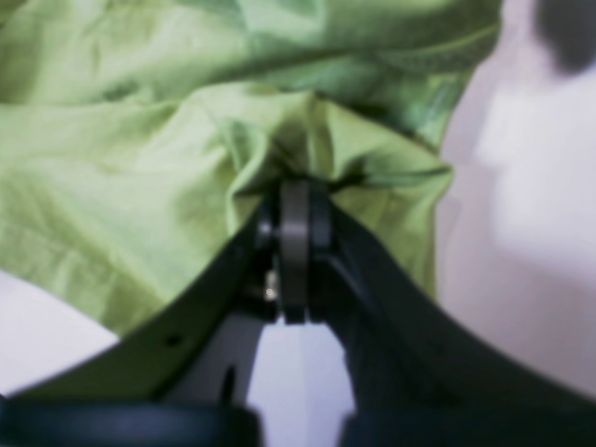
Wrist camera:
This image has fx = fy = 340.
(1) Please report the distance between the lens and the point at (x=515, y=297).
Options: 49 mm | 104 mm
Solution: 104 mm
(2) How far away from the viewer does the point at (x=458, y=302) sit?
Options: 220 mm | 109 mm
Solution: 109 mm
(3) what depth is the point at (x=397, y=103) at
Options: 106 mm | 48 mm
Solution: 106 mm
(4) How far apart, point to point, are the point at (x=397, y=103) and the point at (x=548, y=79)?
Options: 23 mm | 41 mm | 71 mm
Solution: 41 mm
(5) How far does the camera sit from the point at (x=513, y=54)?
Options: 94 mm | 385 mm | 190 mm
Solution: 94 mm
(6) Estimate the distance that separates the point at (x=513, y=54) and the point at (x=515, y=297).
Options: 71 mm | 113 mm | 284 mm | 179 mm
Solution: 71 mm
(7) From the viewpoint of this shot, is the point at (x=568, y=197) under 200 mm away?
Options: Yes | No
Solution: Yes
(8) Looking at this photo, what's the depth of the point at (x=548, y=79)?
Options: 92 mm | 49 mm
Solution: 92 mm
